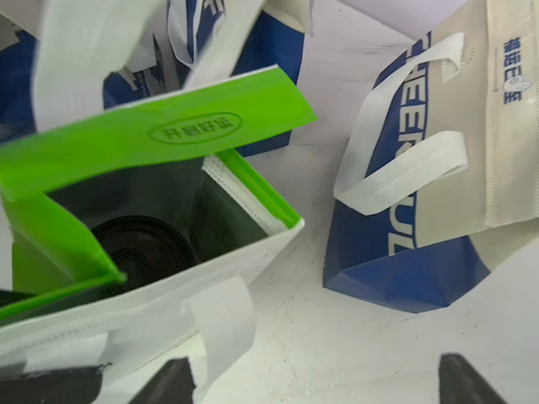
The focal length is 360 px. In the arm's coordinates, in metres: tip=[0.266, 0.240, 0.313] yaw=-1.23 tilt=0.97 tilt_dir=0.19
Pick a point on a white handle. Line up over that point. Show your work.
White handle: at (438, 156)
Spot straight below the gripper: (248, 377)
Error right in the image ≈ 0.094 m
Error up in the image ≈ 0.114 m
Image right, in the arm's axes = (cos(yaw), sin(yaw)) = (cos(-1.23), sin(-1.23)) = (0.334, -0.942)
Image up, in the arm's axes = (-sin(yaw), cos(yaw)) = (0.942, 0.334)
Move = error right × image right + error up × image up = 0.094 × (0.334, -0.942) + 0.114 × (0.942, 0.334) = (0.139, -0.050) m
Target = tip + move = (0.266, 0.240) + (0.139, -0.050) = (0.405, 0.190) m
Length of the move = √(0.139² + (-0.050)²) = 0.148 m
Lined up to begin with (within 0.02 m)? 0.148 ≥ 0.02, so no
